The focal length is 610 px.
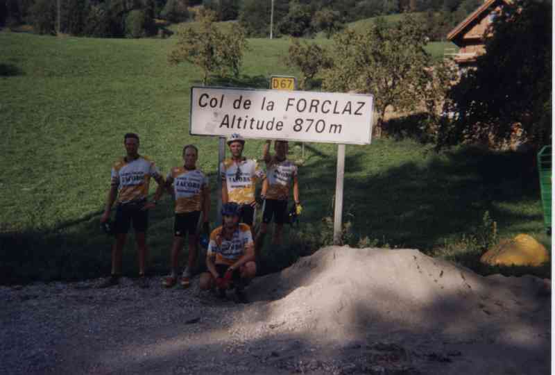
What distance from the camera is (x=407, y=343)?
4.71 meters

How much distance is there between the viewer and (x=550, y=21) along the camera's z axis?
14875mm

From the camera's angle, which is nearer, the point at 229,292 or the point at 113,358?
the point at 113,358

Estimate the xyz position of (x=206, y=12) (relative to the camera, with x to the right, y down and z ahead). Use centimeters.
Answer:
(-374, -921, 3228)

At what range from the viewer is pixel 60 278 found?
24.0 ft

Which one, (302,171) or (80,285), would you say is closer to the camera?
(80,285)

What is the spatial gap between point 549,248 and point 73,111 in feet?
73.1

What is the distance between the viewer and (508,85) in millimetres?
15727

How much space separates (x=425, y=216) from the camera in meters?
13.3

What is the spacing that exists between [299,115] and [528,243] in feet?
13.5

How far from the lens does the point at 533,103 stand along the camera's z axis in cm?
1426

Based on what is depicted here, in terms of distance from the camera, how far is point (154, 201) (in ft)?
24.0

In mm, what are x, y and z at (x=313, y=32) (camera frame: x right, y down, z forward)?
(4393, -18981, 75500)

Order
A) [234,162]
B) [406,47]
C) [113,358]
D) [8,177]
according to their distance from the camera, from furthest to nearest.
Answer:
[406,47] > [8,177] > [234,162] > [113,358]

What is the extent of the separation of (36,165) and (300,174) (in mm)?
7686

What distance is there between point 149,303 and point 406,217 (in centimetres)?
784

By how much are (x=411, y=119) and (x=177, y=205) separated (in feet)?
62.8

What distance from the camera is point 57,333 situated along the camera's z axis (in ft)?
17.2

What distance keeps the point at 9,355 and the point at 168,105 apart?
25576mm

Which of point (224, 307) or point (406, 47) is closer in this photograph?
point (224, 307)

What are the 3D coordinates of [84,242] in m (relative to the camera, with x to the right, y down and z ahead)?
(-3.14, 0.90, 9.97)

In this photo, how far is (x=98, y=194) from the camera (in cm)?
1455

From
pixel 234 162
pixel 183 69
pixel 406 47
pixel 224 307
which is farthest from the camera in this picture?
pixel 183 69
